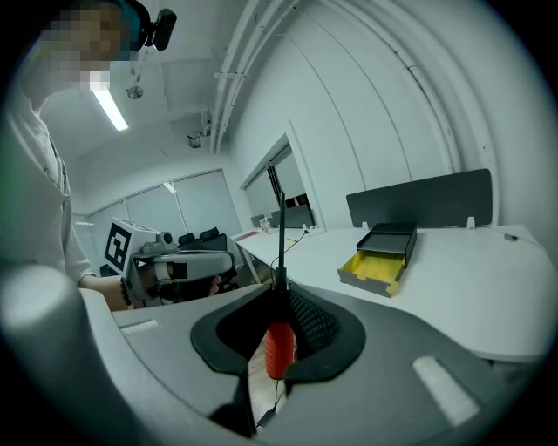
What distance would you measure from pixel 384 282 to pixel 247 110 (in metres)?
2.500

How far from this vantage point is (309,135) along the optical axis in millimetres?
1015

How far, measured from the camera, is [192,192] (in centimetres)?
255.9

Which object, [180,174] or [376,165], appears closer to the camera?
[376,165]

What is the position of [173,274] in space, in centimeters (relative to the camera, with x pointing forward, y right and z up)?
(12.9, -13.2, -6.7)

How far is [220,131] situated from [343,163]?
2421mm

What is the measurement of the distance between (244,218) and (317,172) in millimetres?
2329

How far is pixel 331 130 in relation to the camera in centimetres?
83.3

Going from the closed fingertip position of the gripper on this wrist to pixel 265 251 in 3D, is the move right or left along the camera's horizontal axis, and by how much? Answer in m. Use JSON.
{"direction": "left", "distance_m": 0.113}

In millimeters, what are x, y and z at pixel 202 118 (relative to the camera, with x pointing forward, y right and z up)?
(1987, -1526, 2027)

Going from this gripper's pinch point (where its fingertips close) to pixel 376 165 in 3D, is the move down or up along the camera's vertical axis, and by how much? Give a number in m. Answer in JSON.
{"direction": "up", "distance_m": 0.396}

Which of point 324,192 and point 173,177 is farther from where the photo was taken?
point 173,177

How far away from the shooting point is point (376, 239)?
0.504m

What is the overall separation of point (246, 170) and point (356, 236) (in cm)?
226.6

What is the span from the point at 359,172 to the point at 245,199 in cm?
269.0

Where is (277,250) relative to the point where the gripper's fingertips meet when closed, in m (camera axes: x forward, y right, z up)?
(0.890, -0.011, -0.178)

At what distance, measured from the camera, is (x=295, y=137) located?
1.129 m

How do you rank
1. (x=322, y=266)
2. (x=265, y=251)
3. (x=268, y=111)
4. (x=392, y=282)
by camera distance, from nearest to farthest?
(x=392, y=282), (x=322, y=266), (x=265, y=251), (x=268, y=111)

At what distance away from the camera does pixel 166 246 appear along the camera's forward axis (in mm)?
163

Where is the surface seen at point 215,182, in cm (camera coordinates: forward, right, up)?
(281.0, -148.5, 88.1)

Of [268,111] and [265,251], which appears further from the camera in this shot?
[268,111]

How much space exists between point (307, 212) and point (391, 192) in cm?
75.2

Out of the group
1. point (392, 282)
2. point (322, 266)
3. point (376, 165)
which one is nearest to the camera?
point (392, 282)

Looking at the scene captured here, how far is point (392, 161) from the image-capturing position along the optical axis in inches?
23.22

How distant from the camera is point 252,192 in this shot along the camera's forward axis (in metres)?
2.779

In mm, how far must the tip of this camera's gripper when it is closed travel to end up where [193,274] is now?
104

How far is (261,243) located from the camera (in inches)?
54.26
